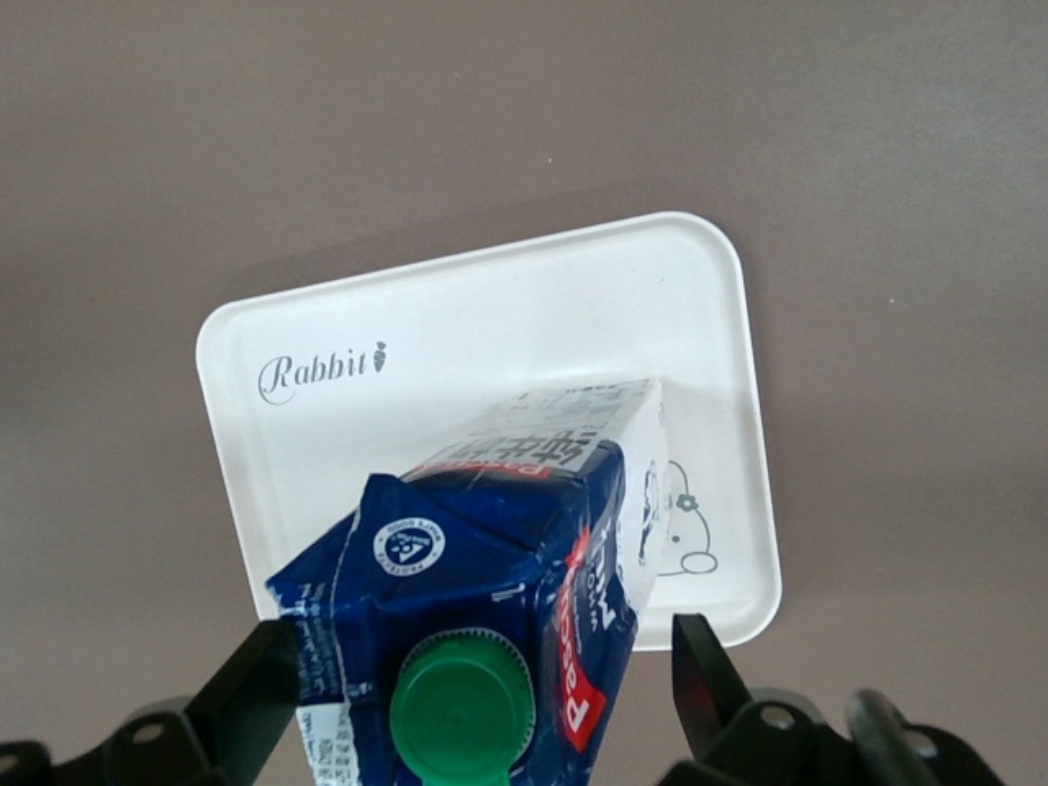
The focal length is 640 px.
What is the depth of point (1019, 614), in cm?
29.6
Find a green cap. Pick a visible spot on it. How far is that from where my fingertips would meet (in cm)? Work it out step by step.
Where the fingertips would meet: pixel (486, 626), depth: about 16.4 cm
Green cap: pixel (464, 703), depth: about 12.6 cm
Forward = object depth - fingertip depth = 12.6 - 16.4 = -3.8 cm
Right of the fingertips: about -0.2 cm
Down from the fingertips: about 0.2 cm
Straight-line distance = sqrt(forward^2 + right^2 + down^2) = sqrt((-3.8)^2 + (-0.2)^2 + 0.2^2) = 3.8 cm
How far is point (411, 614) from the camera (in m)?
0.134
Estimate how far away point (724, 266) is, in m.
0.295
